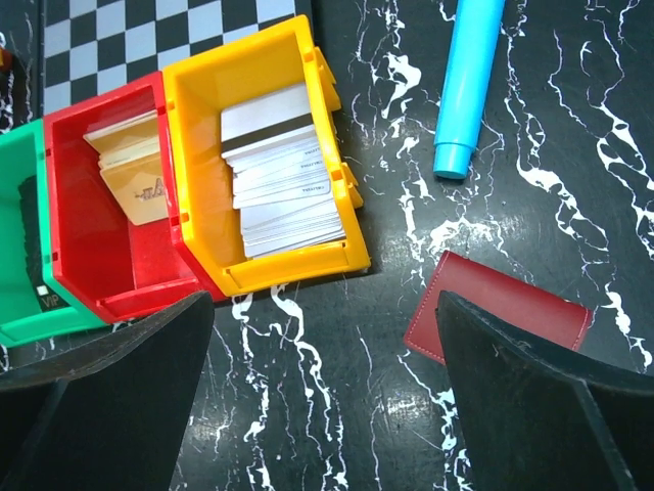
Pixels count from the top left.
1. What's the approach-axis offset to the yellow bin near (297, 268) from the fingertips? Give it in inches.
4.0 in
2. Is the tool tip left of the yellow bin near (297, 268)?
nope
